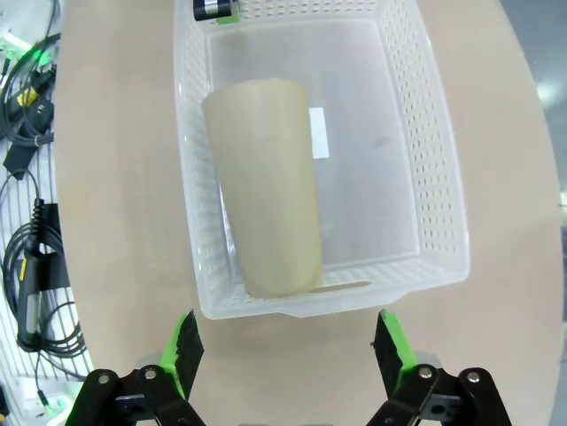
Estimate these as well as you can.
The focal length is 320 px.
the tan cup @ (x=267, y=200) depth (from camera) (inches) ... 9
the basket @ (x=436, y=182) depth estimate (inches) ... 10
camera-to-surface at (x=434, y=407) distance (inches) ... 3
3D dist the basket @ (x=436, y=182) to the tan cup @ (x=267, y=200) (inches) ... 6
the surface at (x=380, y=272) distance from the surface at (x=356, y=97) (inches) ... 7
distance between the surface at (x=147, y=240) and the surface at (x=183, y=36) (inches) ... 8
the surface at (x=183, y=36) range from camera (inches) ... 9
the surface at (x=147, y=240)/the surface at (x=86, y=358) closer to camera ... surface at (x=147, y=240)
